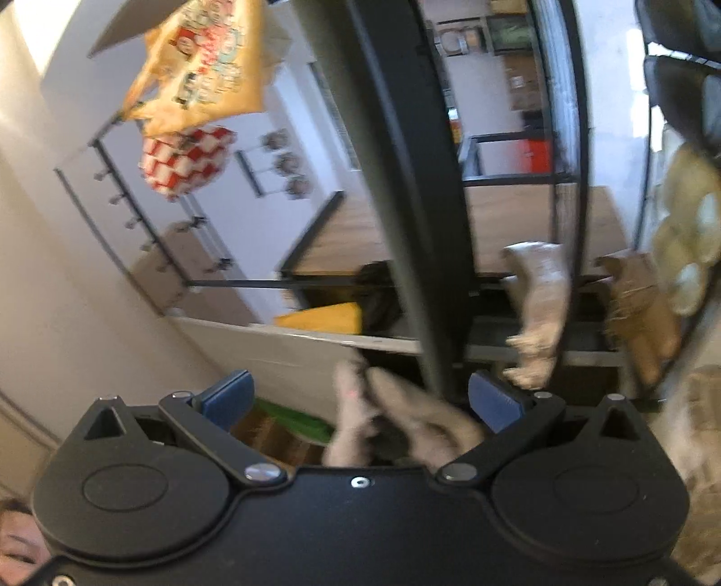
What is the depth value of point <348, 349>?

913 mm

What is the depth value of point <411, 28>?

373 mm

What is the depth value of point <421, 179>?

401 mm

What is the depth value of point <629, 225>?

702 mm

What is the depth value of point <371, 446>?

823 mm

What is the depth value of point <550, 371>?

436 mm

